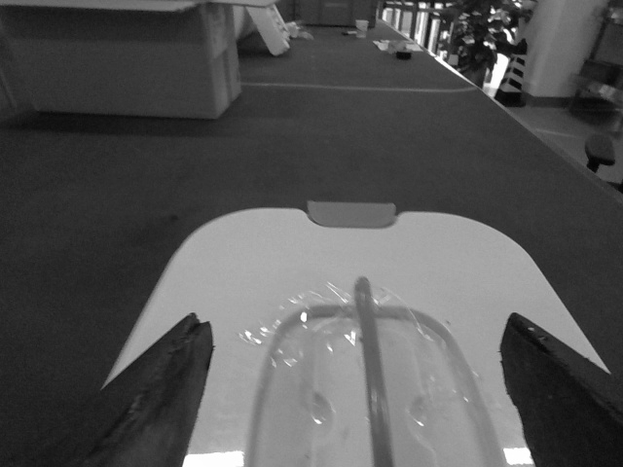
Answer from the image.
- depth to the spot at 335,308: 0.210 metres
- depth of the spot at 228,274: 0.230 metres
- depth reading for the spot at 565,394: 0.077 metres
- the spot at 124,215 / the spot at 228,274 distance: 0.442 metres
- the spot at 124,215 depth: 0.594 metres
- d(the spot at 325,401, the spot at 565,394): 0.109 metres
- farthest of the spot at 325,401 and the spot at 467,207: the spot at 467,207
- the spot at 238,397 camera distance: 0.167 metres
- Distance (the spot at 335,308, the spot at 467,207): 0.499 metres
